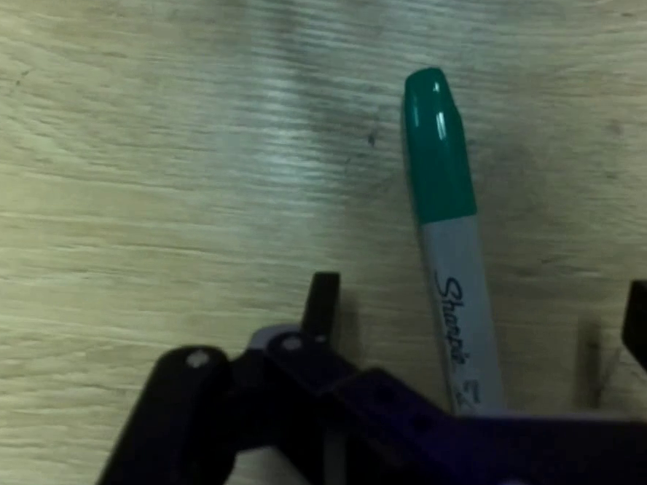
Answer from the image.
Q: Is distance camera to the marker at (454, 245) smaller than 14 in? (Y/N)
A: Y
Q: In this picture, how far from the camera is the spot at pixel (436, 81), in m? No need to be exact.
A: Approx. 0.17 m
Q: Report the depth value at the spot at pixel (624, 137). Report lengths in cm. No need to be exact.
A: Approx. 19 cm
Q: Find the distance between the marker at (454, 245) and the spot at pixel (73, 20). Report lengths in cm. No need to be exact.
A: Approx. 16 cm
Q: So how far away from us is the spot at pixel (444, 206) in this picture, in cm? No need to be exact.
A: Approx. 17 cm
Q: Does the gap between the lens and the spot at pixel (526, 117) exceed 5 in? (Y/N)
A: Y
